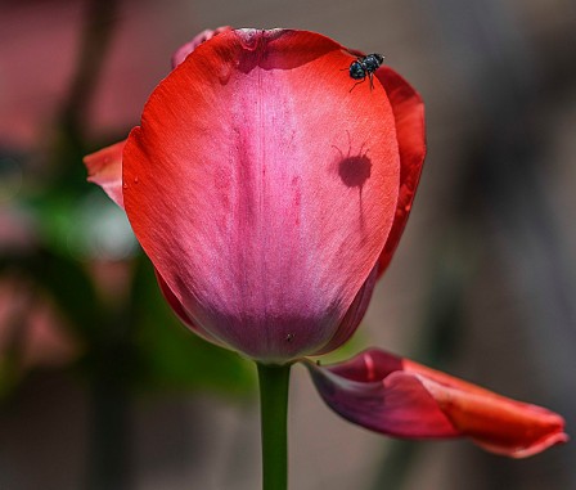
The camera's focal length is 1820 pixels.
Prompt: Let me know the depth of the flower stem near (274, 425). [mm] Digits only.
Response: 330

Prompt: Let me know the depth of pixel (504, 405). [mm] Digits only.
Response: 348

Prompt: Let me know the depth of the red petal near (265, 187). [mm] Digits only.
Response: 324

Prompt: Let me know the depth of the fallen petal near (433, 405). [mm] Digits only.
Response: 345

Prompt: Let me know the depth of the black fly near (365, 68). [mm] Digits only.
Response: 321

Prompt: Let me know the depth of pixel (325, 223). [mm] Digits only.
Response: 324

